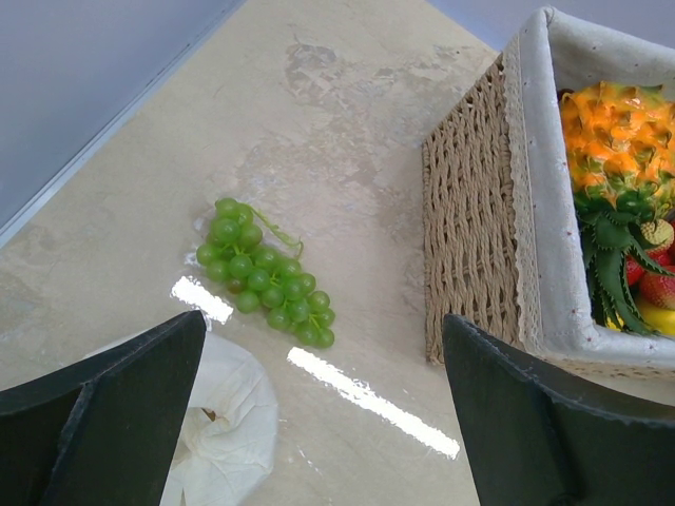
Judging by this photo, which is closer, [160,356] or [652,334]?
[160,356]

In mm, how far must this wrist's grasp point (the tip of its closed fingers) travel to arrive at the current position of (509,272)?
194

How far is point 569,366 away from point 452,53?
0.392 metres

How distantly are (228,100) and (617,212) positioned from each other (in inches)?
13.86

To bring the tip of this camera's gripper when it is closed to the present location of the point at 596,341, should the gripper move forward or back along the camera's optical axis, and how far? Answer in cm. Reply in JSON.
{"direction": "forward", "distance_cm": 7.6}

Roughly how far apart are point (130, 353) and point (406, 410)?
312 mm

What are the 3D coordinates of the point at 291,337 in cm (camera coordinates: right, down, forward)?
(-4.6, 7.1, 35.9)

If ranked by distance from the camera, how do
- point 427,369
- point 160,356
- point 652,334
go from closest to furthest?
point 160,356, point 652,334, point 427,369

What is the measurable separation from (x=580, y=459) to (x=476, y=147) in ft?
1.069

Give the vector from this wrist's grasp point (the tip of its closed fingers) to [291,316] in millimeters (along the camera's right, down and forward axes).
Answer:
(-35, 25, 189)

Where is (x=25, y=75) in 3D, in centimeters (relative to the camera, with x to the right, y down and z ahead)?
(-23.0, -13.1, 29.4)

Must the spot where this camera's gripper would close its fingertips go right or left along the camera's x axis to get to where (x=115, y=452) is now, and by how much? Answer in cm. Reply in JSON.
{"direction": "left", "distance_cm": 4.3}

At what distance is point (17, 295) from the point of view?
31.0 centimetres

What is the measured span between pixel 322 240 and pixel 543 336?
213 mm

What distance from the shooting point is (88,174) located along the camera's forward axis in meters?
0.350

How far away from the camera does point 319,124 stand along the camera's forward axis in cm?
42.9

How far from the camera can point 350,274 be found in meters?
0.392

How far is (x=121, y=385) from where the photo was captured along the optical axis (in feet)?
0.305

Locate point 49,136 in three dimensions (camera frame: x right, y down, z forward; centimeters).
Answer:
(-25.0, -10.2, 34.4)

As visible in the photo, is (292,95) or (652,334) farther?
(292,95)

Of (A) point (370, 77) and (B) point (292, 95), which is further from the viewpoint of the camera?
(A) point (370, 77)

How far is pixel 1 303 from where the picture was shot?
30.6 cm

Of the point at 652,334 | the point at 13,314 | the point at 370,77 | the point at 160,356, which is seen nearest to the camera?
the point at 160,356

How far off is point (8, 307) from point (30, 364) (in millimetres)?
47

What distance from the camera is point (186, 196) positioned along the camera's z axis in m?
0.369

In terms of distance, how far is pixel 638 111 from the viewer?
0.899 feet

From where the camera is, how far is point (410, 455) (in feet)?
1.179
